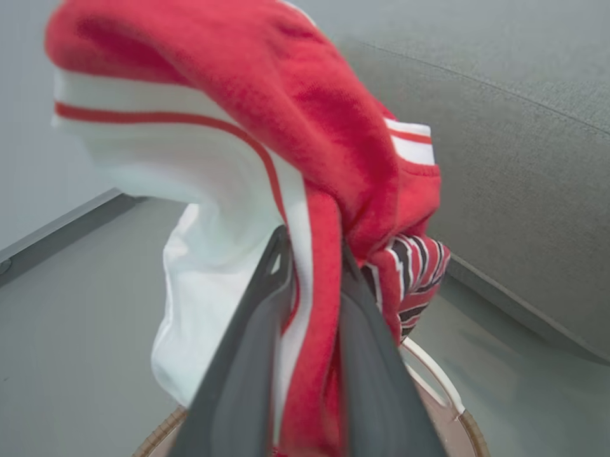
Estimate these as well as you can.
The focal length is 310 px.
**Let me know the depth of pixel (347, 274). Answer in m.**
0.077

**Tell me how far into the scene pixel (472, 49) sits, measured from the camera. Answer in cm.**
33.3

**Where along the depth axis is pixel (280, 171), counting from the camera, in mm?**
79

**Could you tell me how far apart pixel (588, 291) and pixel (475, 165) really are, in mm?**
174

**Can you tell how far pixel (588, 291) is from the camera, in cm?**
31.9

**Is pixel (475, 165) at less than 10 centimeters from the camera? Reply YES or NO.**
NO

